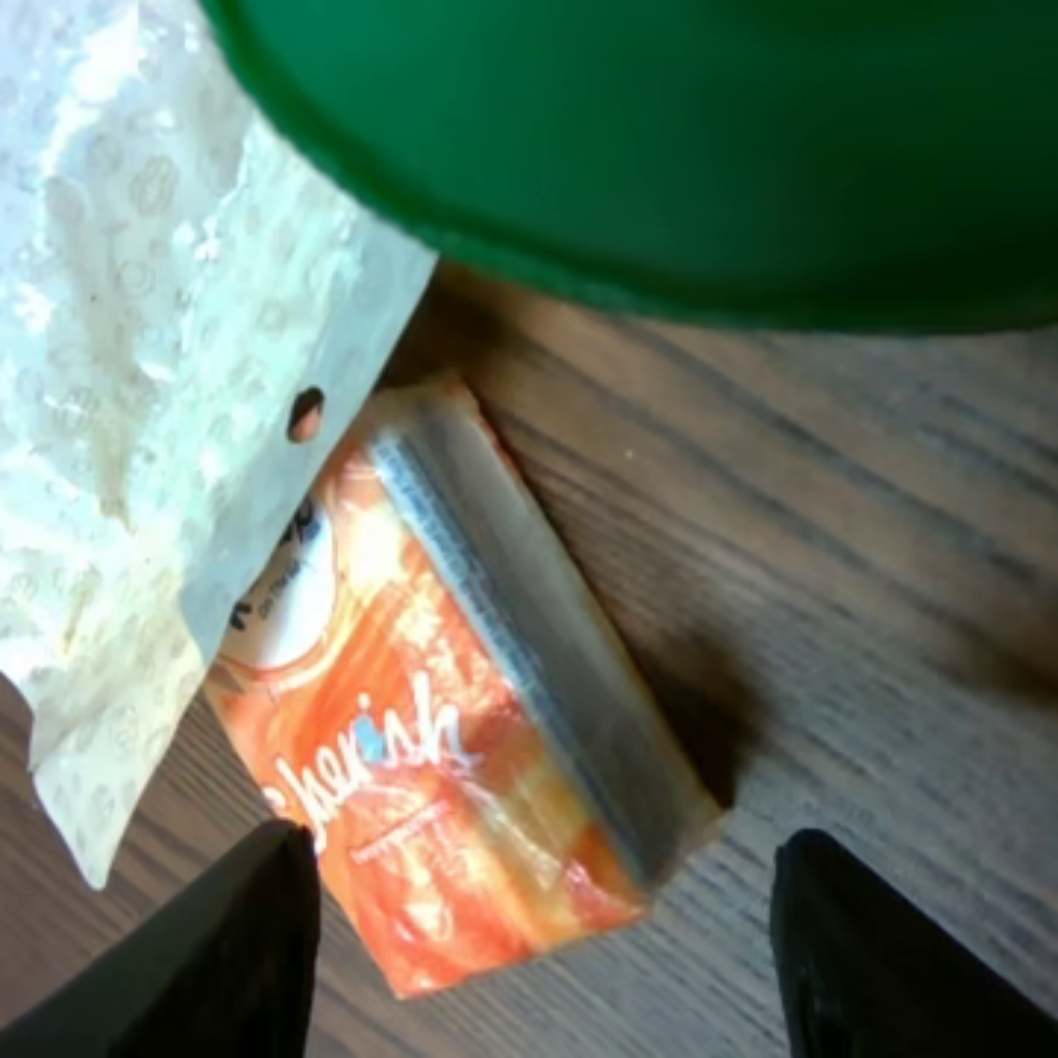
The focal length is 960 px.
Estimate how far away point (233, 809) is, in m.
0.190
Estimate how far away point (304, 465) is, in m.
0.118
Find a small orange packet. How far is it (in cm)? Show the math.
Position in the image: (459, 733)
Opposite edges: (315, 507), (577, 940)
Apparent size = √((577 − 315)² + (940 − 507)²) = 506 px
Real size ≈ 6.3 cm
Depth = focal length × real size ÷ apparent size = 960 × 6.3 ÷ 506 = 12.0 cm
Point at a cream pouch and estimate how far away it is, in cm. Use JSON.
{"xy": [7, 351], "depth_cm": 14.8}
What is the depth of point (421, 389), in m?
0.133
